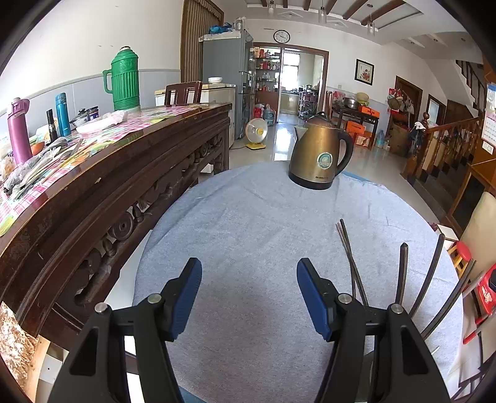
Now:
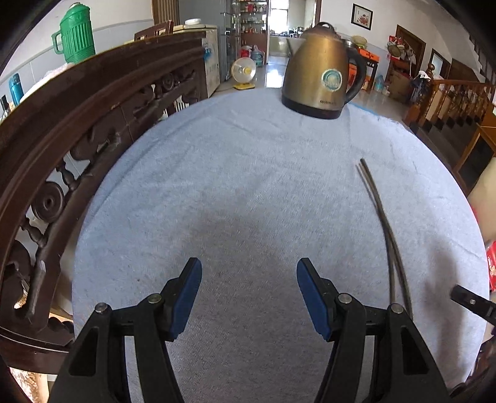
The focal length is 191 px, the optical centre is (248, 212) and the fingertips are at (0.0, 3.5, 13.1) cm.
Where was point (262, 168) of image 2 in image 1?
[273, 226]
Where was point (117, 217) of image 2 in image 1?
[176, 247]
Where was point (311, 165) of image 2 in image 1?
[304, 225]
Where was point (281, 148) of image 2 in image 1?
[286, 213]
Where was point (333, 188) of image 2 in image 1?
[317, 239]
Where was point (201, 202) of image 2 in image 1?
[236, 244]
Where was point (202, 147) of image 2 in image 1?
[234, 209]
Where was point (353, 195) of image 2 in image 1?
[330, 243]
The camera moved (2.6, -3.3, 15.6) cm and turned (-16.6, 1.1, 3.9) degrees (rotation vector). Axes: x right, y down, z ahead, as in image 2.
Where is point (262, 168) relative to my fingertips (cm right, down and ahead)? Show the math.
In image 1: (273, 226)
Lens distortion: small
With the camera's turn undone = (273, 226) rotated by (16.6, -1.1, -3.9) degrees = (269, 168)
Shift in x = 269 - 262 = 7 px, too small to triangulate
Depth by eye ~ 26.4 cm
Right of the camera ~ 2.0 cm
Down from the camera ~ -6.3 cm
Offset = (right, down, depth) - fingertips = (2.0, -6.3, 26.4) - (0.0, 3.5, 13.1) = (2.0, -9.8, 13.3) cm
Would closing now pinch that exact spot? no
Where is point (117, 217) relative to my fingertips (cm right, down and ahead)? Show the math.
In image 1: (176, 247)
Lens distortion: too large to triangulate
Depth by eye ~ 21.4 cm
Right of the camera ~ -17.8 cm
Down from the camera ~ 0.6 cm
Offset = (right, down, depth) - fingertips = (-17.8, 0.6, 21.4) - (0.0, 3.5, 13.1) = (-17.8, -2.9, 8.3) cm
Would closing now pinch that exact spot? no
